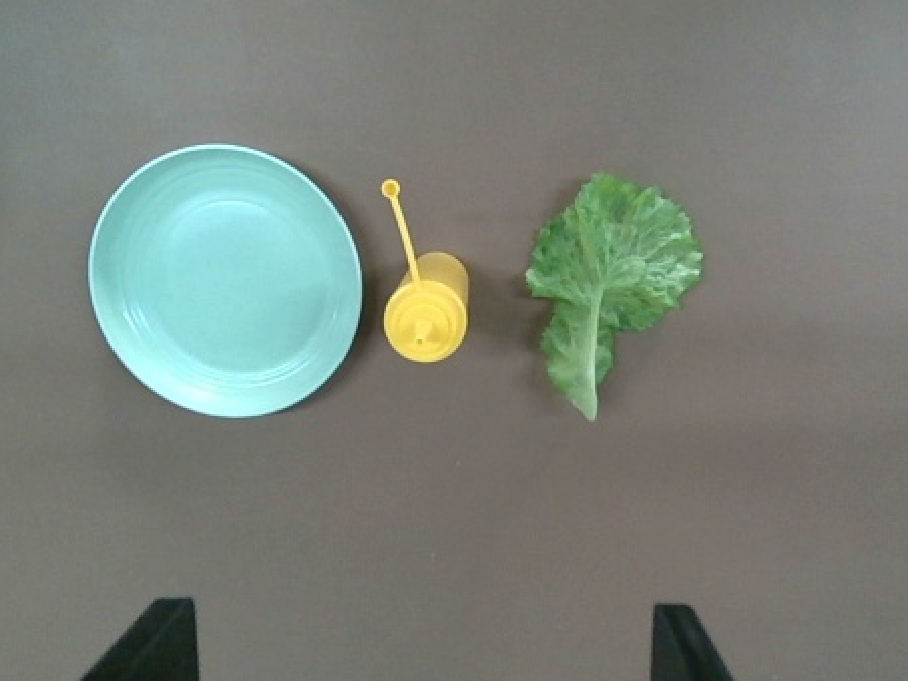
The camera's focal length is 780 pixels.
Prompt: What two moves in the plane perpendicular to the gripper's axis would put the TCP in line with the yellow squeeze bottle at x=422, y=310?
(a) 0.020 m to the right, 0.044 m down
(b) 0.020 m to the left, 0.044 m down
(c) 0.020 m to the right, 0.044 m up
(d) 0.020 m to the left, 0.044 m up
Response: d

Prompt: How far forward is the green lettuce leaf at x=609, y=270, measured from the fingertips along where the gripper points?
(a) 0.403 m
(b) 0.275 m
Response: a

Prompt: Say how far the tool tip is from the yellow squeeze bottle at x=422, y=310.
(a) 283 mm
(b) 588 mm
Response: a

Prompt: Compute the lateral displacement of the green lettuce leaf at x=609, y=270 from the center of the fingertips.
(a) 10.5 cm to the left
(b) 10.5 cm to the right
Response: b

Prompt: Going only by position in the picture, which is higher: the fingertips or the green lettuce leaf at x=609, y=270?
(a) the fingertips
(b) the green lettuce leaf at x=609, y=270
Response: b

